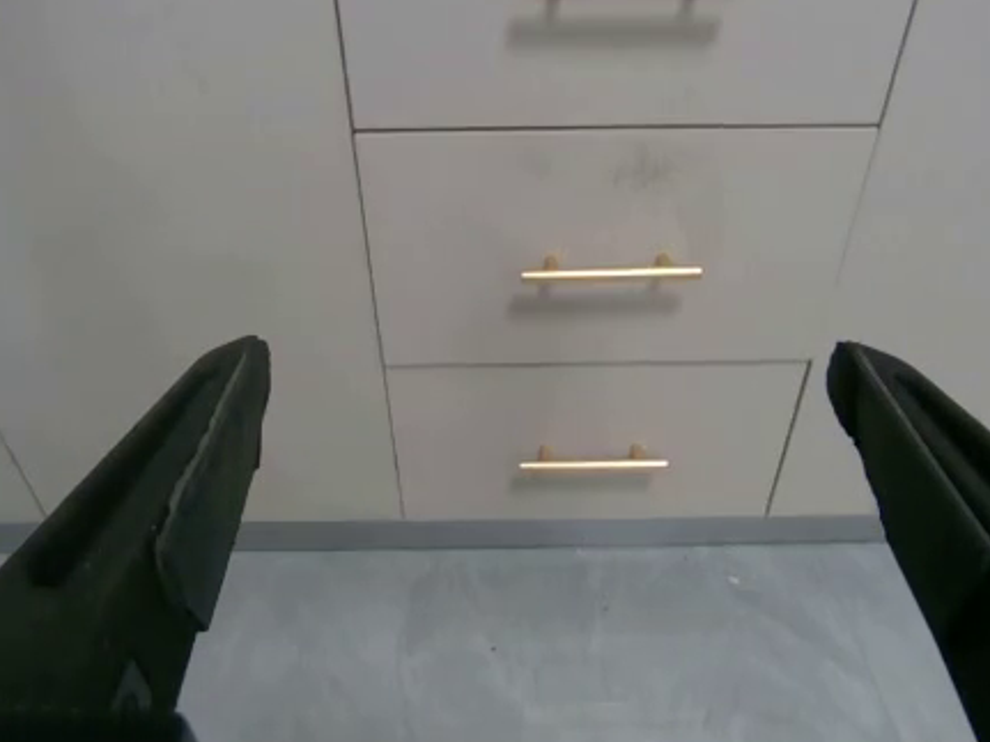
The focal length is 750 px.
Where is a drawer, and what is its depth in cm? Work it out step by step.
Location: (704, 416)
Endpoints: (396, 444), (785, 440)
Size in pixels = √((785 - 396)² + (444 - 440)²) = 389 px
Real size ≈ 40.5 cm
Depth = focal length · real size / size in pixels = 750 · 40.5 / 389 = 78.1 cm
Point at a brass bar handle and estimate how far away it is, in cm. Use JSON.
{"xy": [664, 269], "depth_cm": 63.8}
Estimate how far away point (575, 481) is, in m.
0.829
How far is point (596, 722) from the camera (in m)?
0.708
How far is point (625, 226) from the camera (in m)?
0.619
